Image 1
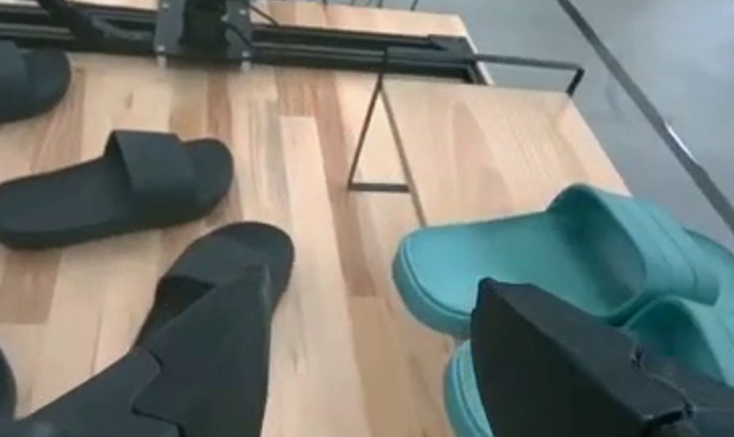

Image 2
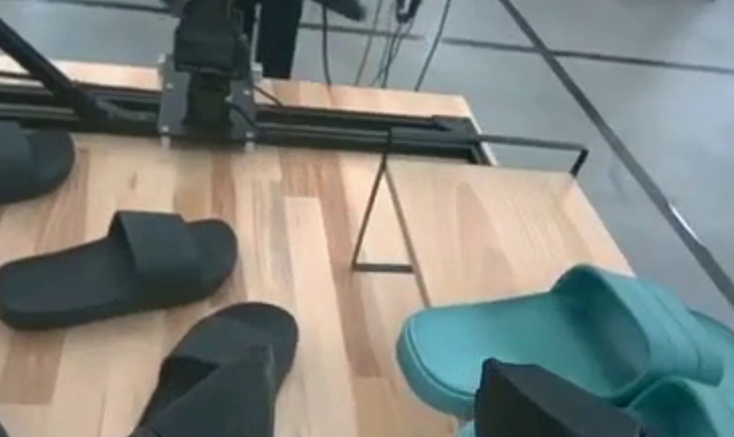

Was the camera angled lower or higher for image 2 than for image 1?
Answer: higher
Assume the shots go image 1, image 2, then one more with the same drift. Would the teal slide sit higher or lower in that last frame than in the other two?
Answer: lower
